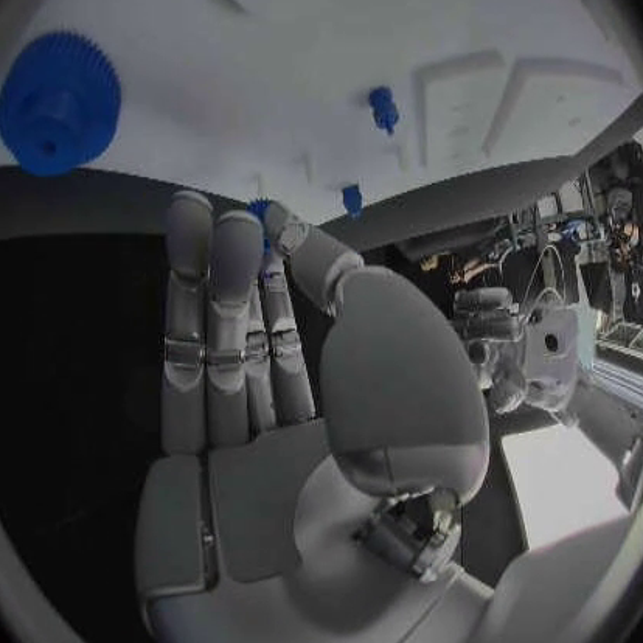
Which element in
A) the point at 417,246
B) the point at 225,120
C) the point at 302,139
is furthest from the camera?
the point at 417,246

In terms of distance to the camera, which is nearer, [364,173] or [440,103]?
[440,103]

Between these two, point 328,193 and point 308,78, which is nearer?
point 308,78

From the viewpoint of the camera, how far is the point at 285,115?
0.298 feet

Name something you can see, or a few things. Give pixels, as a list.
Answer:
- blue gear (58,104)

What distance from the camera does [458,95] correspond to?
76mm

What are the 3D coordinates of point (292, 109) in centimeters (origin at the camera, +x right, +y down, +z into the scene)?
(-1.5, -9.0, 8.7)

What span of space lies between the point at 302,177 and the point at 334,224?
0.188m

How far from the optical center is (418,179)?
0.651 ft

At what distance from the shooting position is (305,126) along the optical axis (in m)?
0.103

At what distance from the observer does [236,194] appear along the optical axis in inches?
6.25

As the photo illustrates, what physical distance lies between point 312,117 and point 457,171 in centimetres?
18.4

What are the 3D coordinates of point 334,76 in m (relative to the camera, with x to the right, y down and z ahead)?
(0.007, -0.092, 0.071)

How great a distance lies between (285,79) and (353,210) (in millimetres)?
138

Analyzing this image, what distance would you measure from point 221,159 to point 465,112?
0.536 feet

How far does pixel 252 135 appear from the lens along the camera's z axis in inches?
3.89

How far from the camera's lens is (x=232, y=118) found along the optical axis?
0.082 meters

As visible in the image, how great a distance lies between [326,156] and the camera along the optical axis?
13.7cm
